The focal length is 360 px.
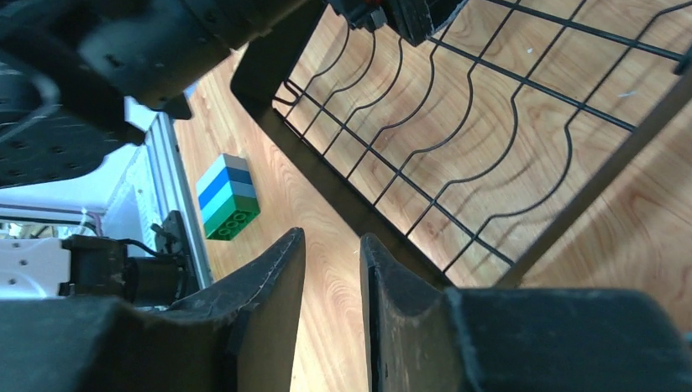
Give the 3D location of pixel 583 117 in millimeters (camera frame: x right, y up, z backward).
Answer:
(139, 46, -209)

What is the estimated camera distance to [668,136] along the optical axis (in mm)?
183

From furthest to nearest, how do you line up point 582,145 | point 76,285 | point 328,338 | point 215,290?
1. point 76,285
2. point 328,338
3. point 582,145
4. point 215,290

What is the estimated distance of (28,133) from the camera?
0.156m

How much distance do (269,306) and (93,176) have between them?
74.4cm

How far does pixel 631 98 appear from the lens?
0.195 m

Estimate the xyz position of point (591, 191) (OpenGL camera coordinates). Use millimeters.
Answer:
(138, 2, -200)

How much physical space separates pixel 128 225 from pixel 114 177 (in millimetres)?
113

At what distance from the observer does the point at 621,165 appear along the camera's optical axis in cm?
19.4

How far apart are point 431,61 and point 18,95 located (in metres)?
0.252

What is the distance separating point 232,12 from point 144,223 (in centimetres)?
53.9

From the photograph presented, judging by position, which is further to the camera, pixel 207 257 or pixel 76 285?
pixel 207 257

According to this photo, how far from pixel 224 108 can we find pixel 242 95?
0.131m

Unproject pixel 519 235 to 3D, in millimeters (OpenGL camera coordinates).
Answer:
(108, -24, -223)

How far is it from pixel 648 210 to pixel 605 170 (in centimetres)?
2.8

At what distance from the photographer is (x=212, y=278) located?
46.8 cm

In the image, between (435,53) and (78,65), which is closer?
(78,65)

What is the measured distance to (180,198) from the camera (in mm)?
523

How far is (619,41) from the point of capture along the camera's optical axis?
0.200m

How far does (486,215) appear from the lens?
23.8 cm

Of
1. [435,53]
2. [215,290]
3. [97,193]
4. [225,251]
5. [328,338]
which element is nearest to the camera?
[215,290]

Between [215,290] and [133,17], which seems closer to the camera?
[215,290]

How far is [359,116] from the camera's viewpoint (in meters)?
0.323
